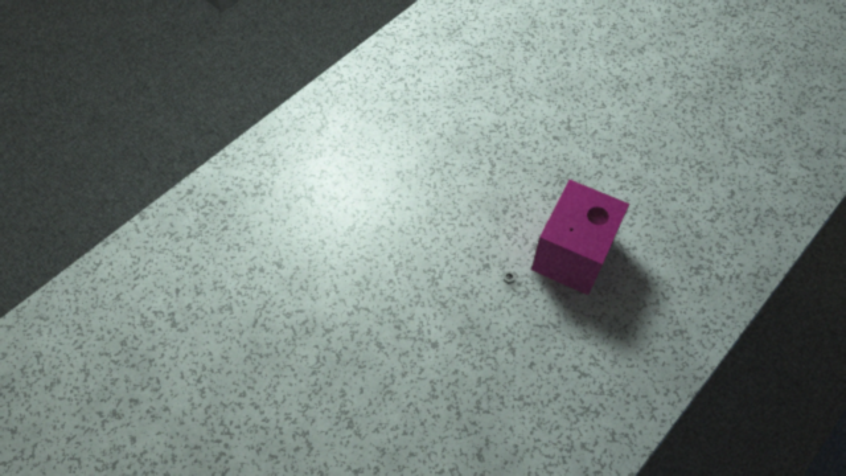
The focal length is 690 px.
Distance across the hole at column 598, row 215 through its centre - 0.024 m
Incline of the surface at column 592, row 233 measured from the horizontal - 0°
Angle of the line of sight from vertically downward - 30°
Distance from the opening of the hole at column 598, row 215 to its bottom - 0.013 m
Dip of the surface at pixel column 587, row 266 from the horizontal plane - 89°
